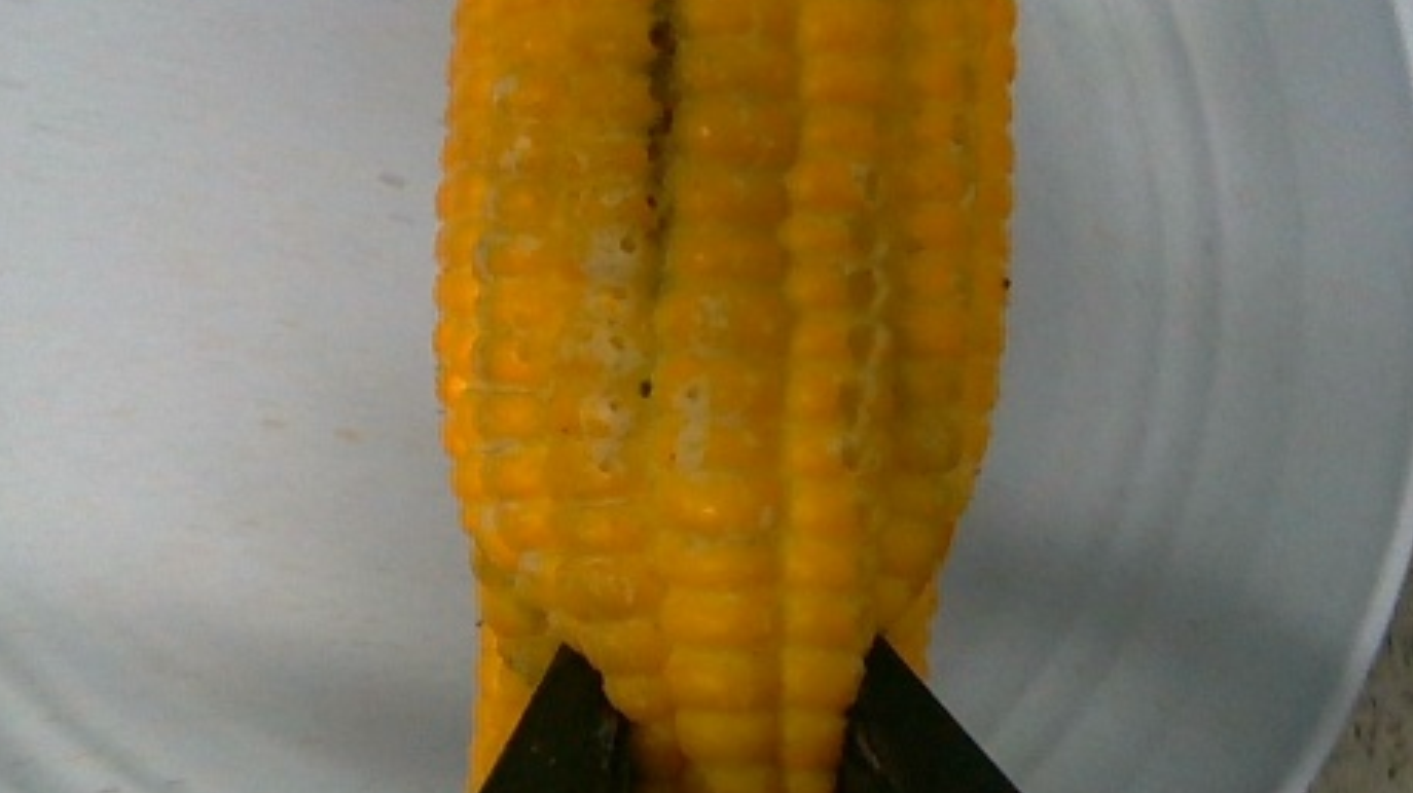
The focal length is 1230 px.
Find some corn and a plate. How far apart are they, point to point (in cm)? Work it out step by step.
Corn: pixel (726, 192), depth ≈ 8.3 cm
Plate: pixel (35, 603), depth ≈ 14.6 cm
Gap across the image ≈ 8.5 cm
Depth gap = 14.6 - 8.3 = 6.3 cm
Total distance = sqrt(gap across the image^2 + depth gap^2) = sqrt(8.5^2 + 6.3^2) = 10.6 cm
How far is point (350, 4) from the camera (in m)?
0.153
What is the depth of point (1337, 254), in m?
0.149
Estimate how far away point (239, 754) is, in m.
0.148
